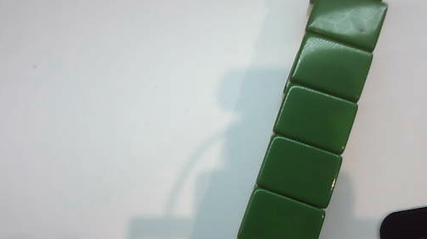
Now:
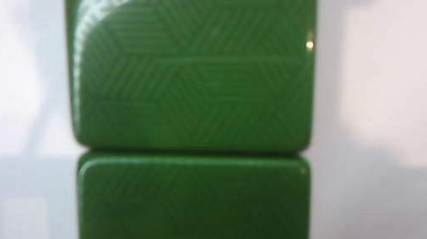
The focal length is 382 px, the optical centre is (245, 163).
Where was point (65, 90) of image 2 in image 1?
[228, 162]
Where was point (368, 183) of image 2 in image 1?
out of view
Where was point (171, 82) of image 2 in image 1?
[292, 174]
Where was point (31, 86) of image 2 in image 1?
[215, 156]
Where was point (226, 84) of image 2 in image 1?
[308, 179]
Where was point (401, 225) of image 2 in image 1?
out of view
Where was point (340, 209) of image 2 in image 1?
out of view
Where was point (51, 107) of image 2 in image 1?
[219, 167]
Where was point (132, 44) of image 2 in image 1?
[285, 159]
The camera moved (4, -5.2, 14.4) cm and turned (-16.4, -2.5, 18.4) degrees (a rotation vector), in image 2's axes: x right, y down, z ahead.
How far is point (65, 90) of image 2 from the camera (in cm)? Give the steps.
Same point in image 1: (228, 162)
Lens distortion: small
With the camera's turn undone = (228, 162) rotated by (16.4, 2.5, -18.4) degrees = (227, 55)
Shift in x = 227 − 65 = 162 px
Pixels from centre = 227 − 245 = -18 px
Depth = (focal length × move right − pixels from centre × move ahead) ÷ shift = (382 × 4 − (-18) × 14.4) ÷ 162 = (1528 − (-259.2)) ÷ 162 = 1787.2 ÷ 162 = 11.0 cm
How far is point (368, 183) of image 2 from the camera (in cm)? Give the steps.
Same point in image 1: out of view, so can't triangulate
Estimated depth ≈ 11.4 cm
